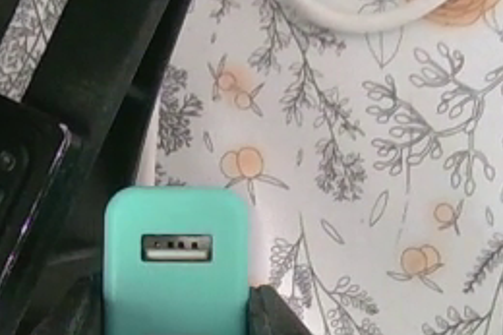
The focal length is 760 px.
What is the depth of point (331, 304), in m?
0.258
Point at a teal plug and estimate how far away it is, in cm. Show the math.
Location: (175, 239)
Edge pixels: (105, 301), (246, 301)
Span in the image = 246 - 105 = 141 px
Actual span ~ 2.4 cm
Depth = focal length * actual span / span in the image = 760 * 2.4 / 141 = 12.9 cm
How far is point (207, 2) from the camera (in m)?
0.278
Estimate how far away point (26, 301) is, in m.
0.151
